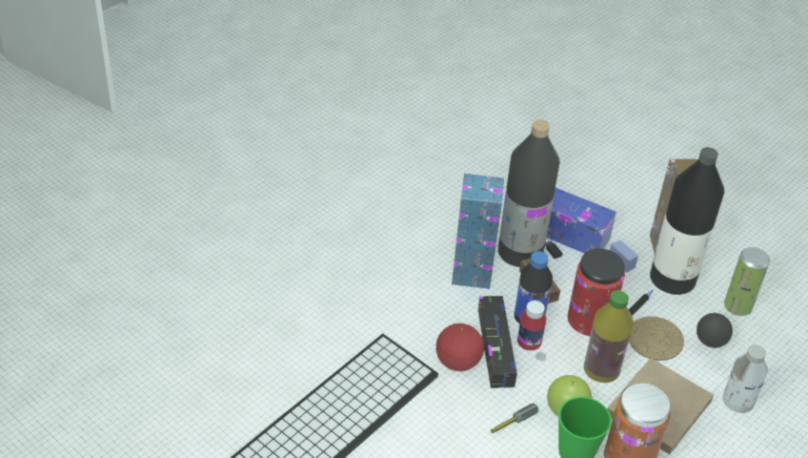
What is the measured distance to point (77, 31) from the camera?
2491mm

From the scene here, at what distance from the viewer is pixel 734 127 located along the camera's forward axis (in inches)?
104.84

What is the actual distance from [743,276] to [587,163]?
47.3 cm

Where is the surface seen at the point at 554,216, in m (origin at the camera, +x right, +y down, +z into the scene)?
(0.284, -0.024, 2.347)

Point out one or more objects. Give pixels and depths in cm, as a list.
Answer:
- cup [582,424]: 203.5 cm
- bottle [532,326]: 214.5 cm

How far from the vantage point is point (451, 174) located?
251.2 cm

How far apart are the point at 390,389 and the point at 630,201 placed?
69.5 cm

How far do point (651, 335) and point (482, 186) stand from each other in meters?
0.409

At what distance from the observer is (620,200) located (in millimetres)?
2479

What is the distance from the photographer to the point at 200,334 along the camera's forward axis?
85.81 inches

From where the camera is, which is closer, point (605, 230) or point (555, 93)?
point (605, 230)

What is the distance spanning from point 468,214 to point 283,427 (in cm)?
48.8

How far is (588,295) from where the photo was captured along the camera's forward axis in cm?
214.5

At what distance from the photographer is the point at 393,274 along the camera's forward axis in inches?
90.77

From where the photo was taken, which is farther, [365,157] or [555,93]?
[555,93]

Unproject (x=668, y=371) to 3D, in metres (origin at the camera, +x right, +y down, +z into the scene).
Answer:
(0.457, 0.246, 2.143)

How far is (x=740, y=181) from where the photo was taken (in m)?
2.538

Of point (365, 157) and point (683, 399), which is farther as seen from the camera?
point (365, 157)
